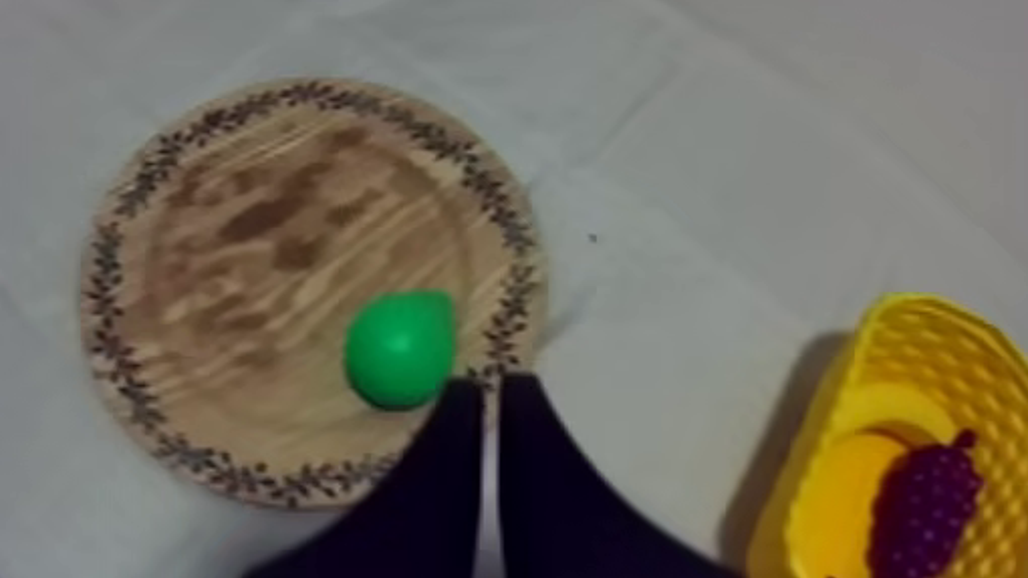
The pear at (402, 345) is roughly 6.2 centimeters across.
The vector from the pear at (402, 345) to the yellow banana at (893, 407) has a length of 31.1 centimeters.
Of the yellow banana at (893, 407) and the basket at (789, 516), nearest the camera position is the basket.
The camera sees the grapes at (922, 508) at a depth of 42.2 centimeters.
